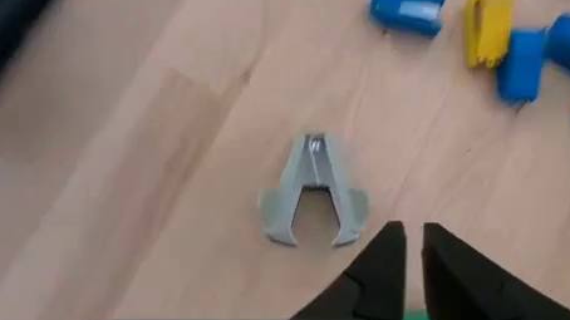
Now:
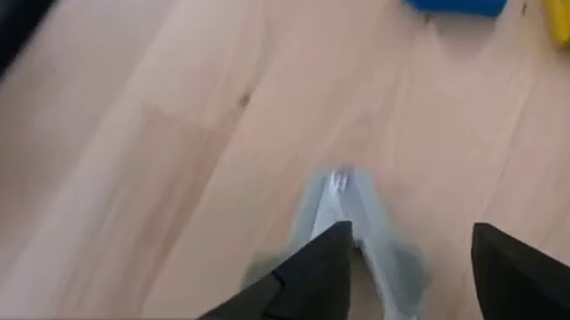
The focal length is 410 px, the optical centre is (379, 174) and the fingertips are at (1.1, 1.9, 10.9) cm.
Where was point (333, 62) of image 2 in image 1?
[314, 55]
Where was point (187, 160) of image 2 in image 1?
[201, 116]
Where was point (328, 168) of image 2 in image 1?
[307, 132]
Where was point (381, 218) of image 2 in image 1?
[341, 171]
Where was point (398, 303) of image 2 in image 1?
[350, 226]
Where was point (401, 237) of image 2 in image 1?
[354, 184]
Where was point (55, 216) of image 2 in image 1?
[96, 150]
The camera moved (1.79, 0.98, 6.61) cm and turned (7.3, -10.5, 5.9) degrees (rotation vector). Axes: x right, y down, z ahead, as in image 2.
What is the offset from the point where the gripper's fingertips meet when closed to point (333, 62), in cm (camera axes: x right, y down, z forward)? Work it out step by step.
Match in image 1: (314, 55)
Lens distortion: small
Corrected for the turn = (314, 55) rotated by (-7.3, 10.5, -5.9) degrees = (382, 114)
Shift in y = 114 - 62 = 52 px
Pixels from centre = 114 - 174 = -60 px
Depth = (focal length * move down - pixels from centre * move ahead) / shift = (410 * 0.98 - (-60) * 6.61) / 52 = (401.8 - (-396.6)) / 52 = 798.4 / 52 = 15.4 cm
Right of the camera = (x - centre x) * depth / focal length = (333 - 379) * 15.4 / 410 = -1.7 cm
Down from the camera = (y - centre y) * depth / focal length = (62 - 174) * 15.4 / 410 = -4.2 cm
From the fingertips = (right, down, depth) - fingertips = (-1.7, -4.2, 15.4) - (1.1, 1.9, 10.9) = (-2.8, -6.1, 4.5) cm
Between the fingers? no
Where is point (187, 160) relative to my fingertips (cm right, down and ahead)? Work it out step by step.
Match in image 1: (201, 116)
Lens distortion: small
Corrected for the turn = (201, 116) rotated by (-7.3, 10.5, -5.9) degrees = (283, 184)
Shift in x = 283 - 187 = 96 px
Pixels from centre = 283 - 379 = -96 px
Depth = (focal length * move right - pixels from centre * move ahead) / shift = (410 * 1.79 - (-96) * 6.61) / 96 = (733.9 - (-634.56)) / 96 = 1368.46 / 96 = 14.3 cm
Right of the camera = (x - centre x) * depth / focal length = (187 - 379) * 14.3 / 410 = -6.7 cm
Down from the camera = (y - centre y) * depth / focal length = (160 - 174) * 14.3 / 410 = -0.5 cm
From the fingertips = (right, down, depth) - fingertips = (-6.7, -0.5, 14.3) - (1.1, 1.9, 10.9) = (-7.8, -2.4, 3.4) cm
Between the fingers? no
